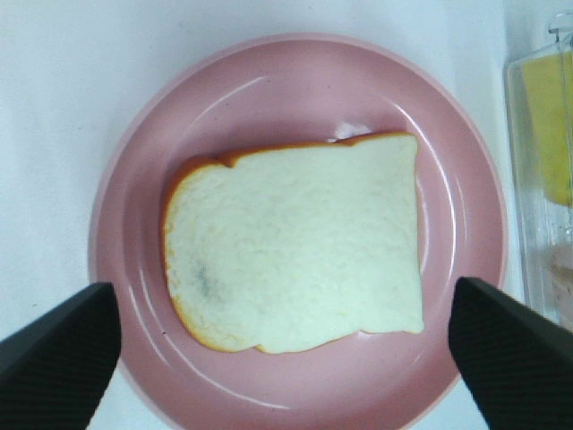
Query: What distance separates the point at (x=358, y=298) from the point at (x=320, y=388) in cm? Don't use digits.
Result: six centimetres
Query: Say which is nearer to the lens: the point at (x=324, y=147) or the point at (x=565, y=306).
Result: the point at (x=324, y=147)
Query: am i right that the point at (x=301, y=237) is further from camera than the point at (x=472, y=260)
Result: no
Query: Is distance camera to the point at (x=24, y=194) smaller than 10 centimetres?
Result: no
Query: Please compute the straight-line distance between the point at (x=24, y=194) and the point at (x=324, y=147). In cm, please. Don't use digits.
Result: fourteen centimetres
